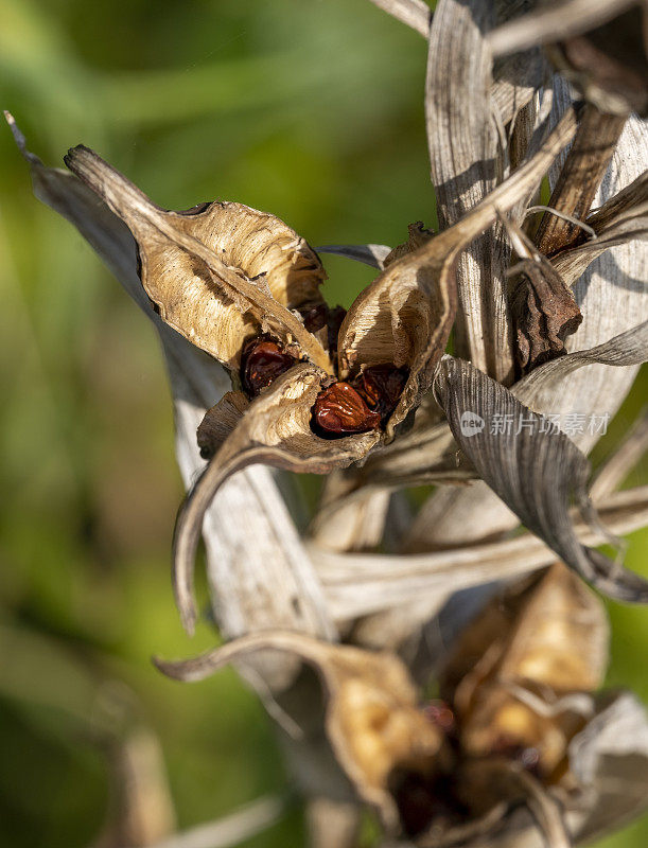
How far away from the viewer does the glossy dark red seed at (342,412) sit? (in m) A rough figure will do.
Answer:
0.11 m
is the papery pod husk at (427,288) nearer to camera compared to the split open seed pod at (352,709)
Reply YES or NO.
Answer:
YES
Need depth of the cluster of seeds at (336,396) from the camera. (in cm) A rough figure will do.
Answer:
11 cm
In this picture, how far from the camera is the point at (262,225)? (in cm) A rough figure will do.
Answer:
11 cm
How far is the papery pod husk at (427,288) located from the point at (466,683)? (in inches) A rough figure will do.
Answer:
3 in
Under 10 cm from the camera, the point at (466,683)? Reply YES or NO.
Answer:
NO
